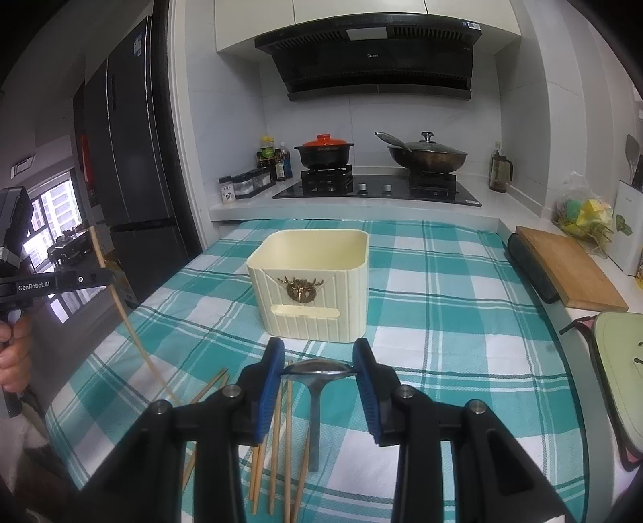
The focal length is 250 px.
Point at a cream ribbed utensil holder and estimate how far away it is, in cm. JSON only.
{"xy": [314, 282], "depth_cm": 29.4}
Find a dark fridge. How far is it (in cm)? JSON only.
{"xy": [133, 181], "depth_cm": 86.4}
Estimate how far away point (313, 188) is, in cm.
91.9
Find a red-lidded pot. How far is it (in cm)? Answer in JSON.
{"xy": [326, 151], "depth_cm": 85.3}
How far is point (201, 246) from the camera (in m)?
0.902
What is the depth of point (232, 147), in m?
0.940
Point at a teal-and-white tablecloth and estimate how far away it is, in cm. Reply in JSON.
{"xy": [442, 322], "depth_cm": 35.0}
